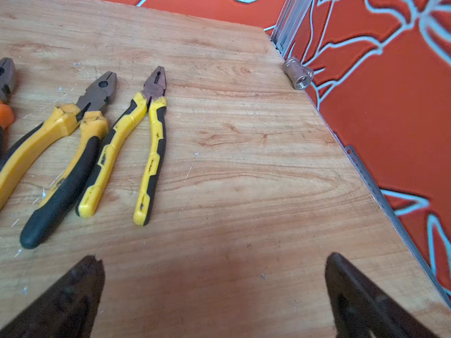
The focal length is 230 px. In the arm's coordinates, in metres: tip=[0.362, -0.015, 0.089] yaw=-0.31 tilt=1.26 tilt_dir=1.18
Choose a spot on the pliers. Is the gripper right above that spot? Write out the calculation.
Pliers: at (148, 100)
Spot straight below the gripper: (184, 309)
Error right in the picture ≈ -0.056 m
Error up in the picture ≈ 0.162 m
Picture right, in the arm's axes = (cos(yaw), sin(yaw)) = (cos(-0.31), sin(-0.31)) = (0.952, -0.305)
Picture up, in the arm's axes = (-sin(yaw), cos(yaw)) = (0.305, 0.952)
Move = error right * picture right + error up * picture up = -0.056 * (0.952, -0.305) + 0.162 * (0.305, 0.952) = (-0.004, 0.171) m
Goal = tip + move = (0.362, -0.015) + (-0.004, 0.171) = (0.358, 0.156) m
Distance to move = sqrt((-0.004)^2 + 0.171^2) = 0.171 m
Lined up (within 0.02 m)? 0.171 >= 0.02, so no
